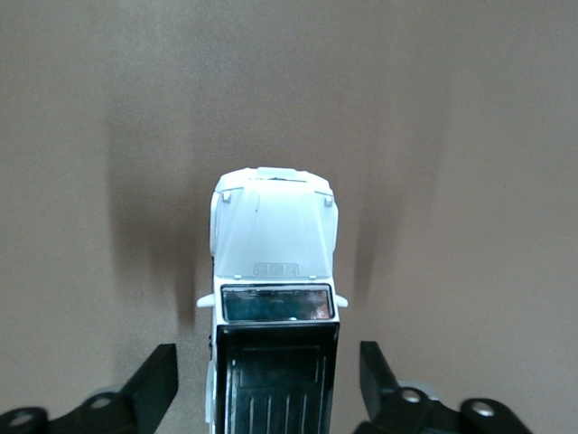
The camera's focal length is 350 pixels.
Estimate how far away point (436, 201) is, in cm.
17.0
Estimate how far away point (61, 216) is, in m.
0.142
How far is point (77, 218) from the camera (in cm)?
14.3
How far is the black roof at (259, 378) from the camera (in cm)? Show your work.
Actual span ≈ 3.8 cm
Edge pixels: (218, 378), (332, 378)
Apparent span = 332 − 218 = 114 px
Depth = focal length × actual span ÷ apparent span = 350 × 3.8 ÷ 114 = 11.7 cm
